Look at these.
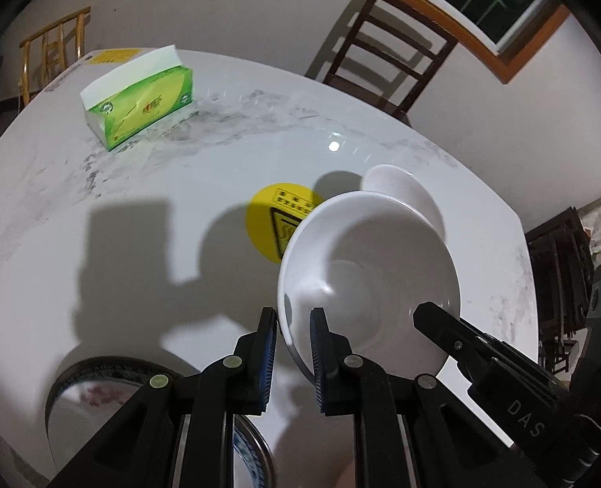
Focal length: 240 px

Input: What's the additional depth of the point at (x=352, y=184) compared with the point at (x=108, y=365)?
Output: 7.3 in
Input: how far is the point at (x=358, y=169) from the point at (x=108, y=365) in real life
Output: 13.9 in
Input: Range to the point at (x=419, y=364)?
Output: 4.9 in
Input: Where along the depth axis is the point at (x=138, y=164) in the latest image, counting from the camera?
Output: 8.5 in
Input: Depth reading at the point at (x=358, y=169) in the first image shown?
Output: 12.5 in
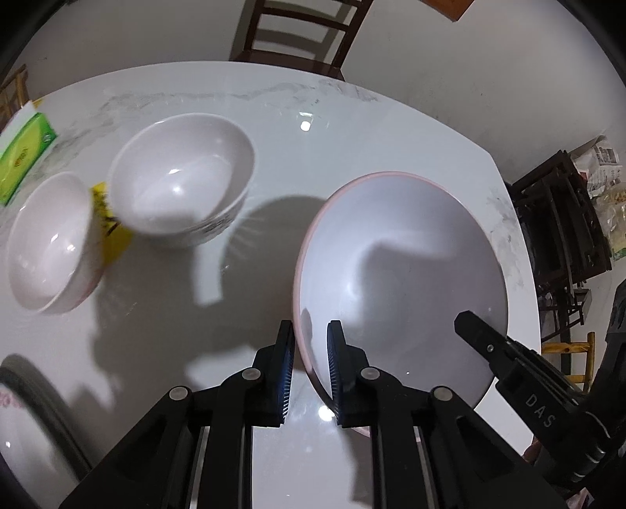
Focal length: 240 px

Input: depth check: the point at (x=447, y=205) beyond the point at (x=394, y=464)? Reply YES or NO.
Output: YES
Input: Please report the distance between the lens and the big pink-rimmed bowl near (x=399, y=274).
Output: 7.2 in
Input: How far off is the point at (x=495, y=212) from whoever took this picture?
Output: 13.9 in
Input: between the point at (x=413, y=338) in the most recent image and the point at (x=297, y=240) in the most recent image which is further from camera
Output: the point at (x=297, y=240) in the most recent image
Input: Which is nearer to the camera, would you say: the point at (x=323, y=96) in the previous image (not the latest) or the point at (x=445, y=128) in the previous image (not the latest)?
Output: the point at (x=323, y=96) in the previous image (not the latest)
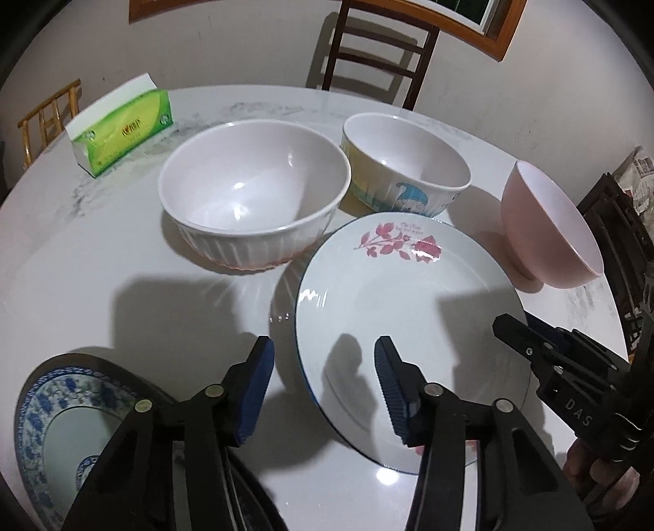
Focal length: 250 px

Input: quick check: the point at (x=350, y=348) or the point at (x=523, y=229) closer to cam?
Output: the point at (x=350, y=348)
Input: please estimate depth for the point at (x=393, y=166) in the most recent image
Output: 9.3 in
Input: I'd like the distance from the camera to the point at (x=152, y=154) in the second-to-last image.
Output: 6.0 in
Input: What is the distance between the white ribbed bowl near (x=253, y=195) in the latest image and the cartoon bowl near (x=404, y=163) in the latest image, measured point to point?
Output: 6.1 in
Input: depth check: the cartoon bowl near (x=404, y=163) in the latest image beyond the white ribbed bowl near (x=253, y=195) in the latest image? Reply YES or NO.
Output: YES
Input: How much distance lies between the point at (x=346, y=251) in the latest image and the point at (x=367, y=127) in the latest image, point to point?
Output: 5.2 in
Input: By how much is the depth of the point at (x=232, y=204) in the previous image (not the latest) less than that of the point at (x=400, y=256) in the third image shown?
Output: 1.6 in
